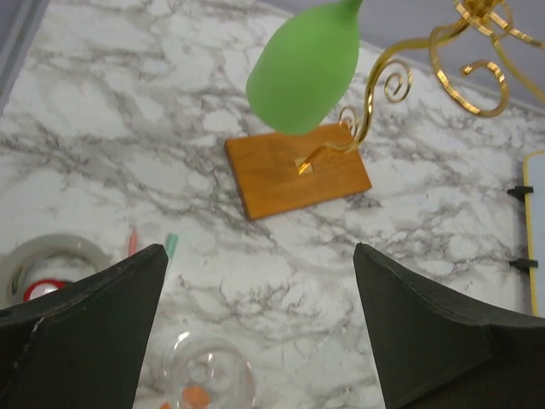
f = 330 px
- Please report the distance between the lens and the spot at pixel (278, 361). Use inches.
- 16.9 in
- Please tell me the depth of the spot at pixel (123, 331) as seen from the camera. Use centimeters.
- 10.6 cm
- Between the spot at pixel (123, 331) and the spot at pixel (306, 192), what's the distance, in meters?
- 0.401 m
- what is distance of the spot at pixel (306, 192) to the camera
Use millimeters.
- 492 mm
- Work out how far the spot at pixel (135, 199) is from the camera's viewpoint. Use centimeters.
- 42.8 cm
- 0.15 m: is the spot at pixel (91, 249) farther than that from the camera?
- yes
